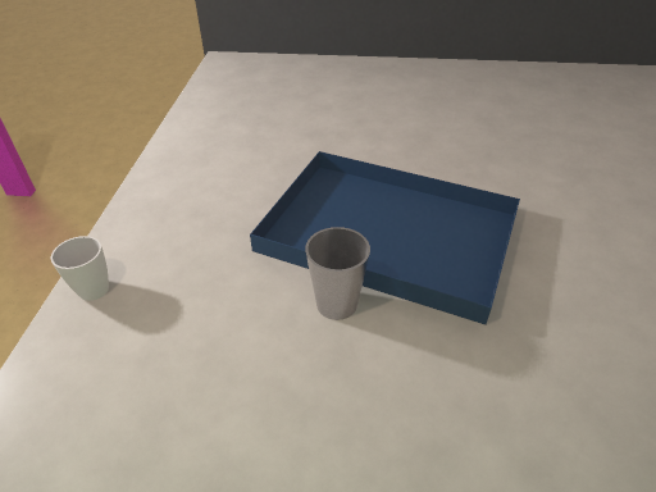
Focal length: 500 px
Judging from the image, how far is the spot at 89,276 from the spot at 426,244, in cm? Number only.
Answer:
44
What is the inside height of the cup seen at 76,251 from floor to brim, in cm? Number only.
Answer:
7
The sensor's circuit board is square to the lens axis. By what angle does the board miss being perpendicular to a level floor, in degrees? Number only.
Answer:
43
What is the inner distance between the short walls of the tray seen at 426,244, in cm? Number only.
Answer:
32
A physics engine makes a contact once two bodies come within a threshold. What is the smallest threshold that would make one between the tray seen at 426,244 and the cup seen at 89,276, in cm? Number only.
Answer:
18
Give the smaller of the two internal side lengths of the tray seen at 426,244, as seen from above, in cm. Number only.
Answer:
23
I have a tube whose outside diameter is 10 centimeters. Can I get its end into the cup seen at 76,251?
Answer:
no
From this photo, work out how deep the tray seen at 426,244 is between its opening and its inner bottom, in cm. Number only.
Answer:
3
